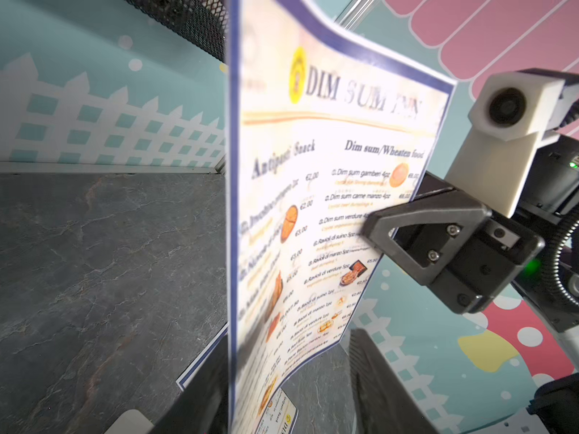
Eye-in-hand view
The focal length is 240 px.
Seen from the camera, the menu @ [316, 226] lies at a depth of 12.4 centimetres.
The real-world distance between the spot at [497, 22] and the menu @ [316, 226] is approximately 72.6 centimetres.
In this image, the depth of the spot at [131, 295] is roughly 37.5 centimetres.
